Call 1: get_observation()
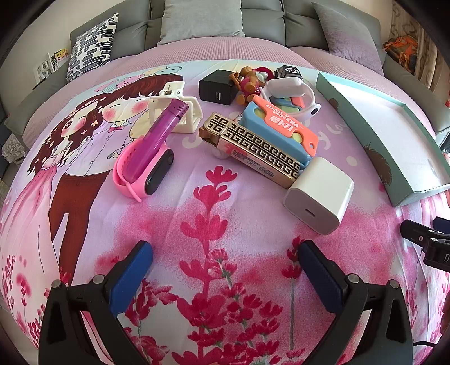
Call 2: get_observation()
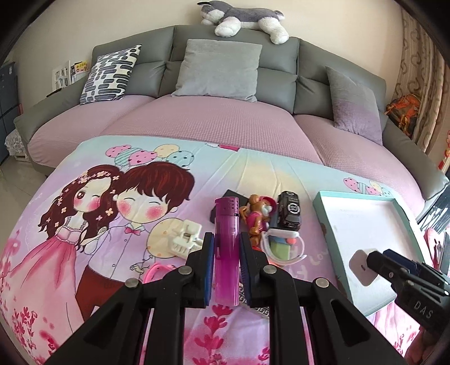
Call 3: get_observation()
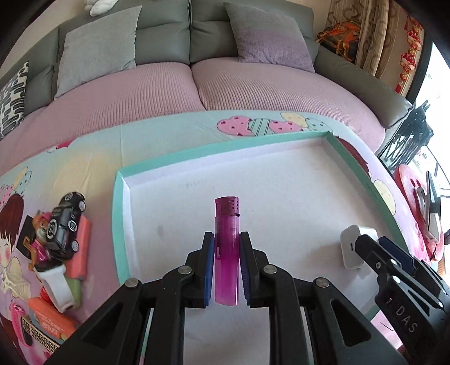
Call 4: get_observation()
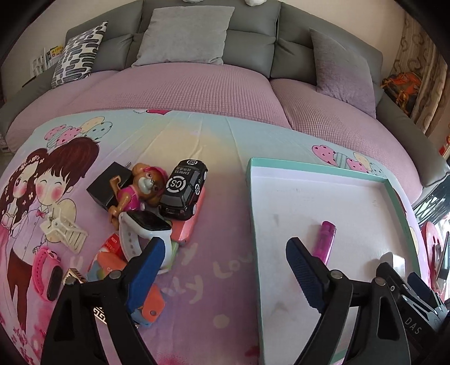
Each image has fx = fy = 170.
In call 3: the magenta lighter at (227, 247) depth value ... 4 inches
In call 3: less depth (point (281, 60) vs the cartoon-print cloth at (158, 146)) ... the cartoon-print cloth at (158, 146)
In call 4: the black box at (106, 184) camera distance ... 6 inches
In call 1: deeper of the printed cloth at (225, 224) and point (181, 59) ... point (181, 59)
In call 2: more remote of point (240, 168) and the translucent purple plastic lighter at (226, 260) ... point (240, 168)
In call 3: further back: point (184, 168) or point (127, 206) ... point (184, 168)
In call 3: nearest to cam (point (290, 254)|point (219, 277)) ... point (219, 277)
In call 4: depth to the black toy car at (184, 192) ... 6 inches
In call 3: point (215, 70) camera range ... 18 inches
